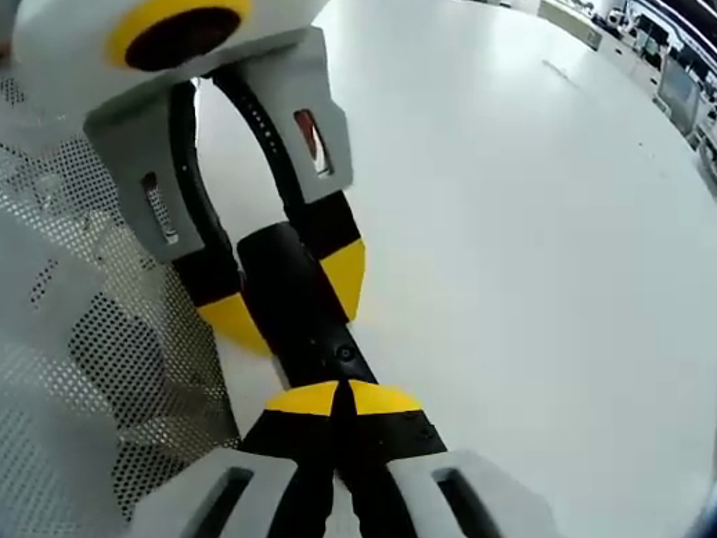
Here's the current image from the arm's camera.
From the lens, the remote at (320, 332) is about 138mm away.
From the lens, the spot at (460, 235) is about 181mm away.
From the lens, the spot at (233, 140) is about 219mm away.
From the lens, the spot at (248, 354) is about 145mm away.
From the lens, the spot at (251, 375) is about 140mm away.
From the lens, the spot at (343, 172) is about 109mm away.
